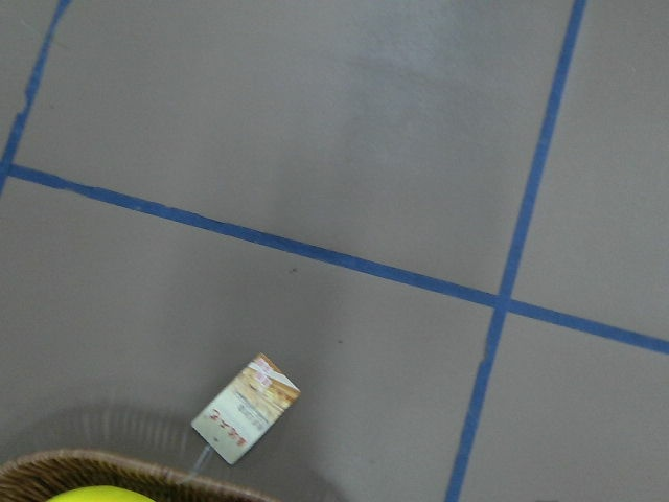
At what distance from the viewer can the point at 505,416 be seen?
35.7cm

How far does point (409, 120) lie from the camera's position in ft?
1.241

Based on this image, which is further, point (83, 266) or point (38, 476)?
point (83, 266)

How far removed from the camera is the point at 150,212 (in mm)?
375

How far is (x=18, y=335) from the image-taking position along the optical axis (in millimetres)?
367

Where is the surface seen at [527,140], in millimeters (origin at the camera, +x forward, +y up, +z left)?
(376, 84, -149)

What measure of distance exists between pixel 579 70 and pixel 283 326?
1.004ft

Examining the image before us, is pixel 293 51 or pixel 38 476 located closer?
pixel 38 476

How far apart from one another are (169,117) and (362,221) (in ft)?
0.565

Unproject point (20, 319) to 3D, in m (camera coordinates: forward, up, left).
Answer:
(0.369, -0.054, 0.241)

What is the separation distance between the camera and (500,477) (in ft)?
1.159

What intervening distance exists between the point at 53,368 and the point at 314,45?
0.320 m

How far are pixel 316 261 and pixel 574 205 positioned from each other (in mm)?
203

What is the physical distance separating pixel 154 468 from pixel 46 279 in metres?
0.169

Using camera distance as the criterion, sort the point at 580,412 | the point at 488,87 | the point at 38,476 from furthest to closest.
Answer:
the point at 488,87 > the point at 580,412 > the point at 38,476

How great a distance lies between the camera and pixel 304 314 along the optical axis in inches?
14.41

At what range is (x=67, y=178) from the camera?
378mm

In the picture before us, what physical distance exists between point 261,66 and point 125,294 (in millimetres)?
207

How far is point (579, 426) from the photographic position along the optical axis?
0.356 m

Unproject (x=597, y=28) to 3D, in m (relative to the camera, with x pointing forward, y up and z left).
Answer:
(0.383, 0.176, -0.208)

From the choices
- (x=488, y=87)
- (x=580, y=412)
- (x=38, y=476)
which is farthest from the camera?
(x=488, y=87)

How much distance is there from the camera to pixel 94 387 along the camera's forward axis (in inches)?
14.29
